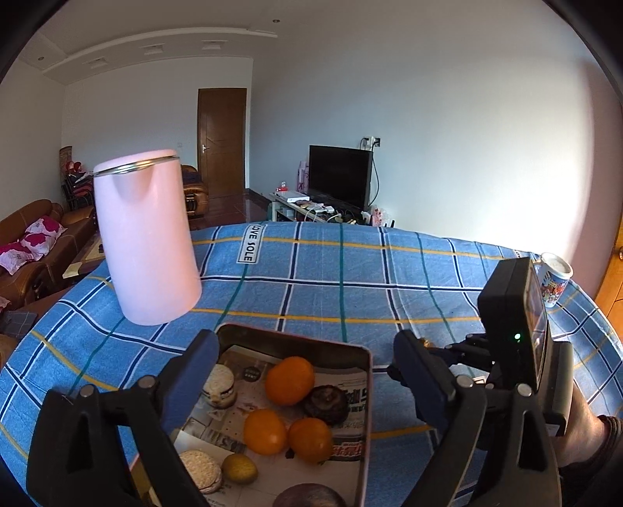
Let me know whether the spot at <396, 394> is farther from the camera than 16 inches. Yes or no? no
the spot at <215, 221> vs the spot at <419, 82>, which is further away spot at <215, 221>
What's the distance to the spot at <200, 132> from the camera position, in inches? 130.4
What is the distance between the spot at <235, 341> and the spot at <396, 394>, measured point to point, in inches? 7.0
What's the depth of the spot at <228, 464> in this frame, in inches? 4.8
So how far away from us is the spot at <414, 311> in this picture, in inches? 12.6
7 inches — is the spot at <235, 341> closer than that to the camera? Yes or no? no
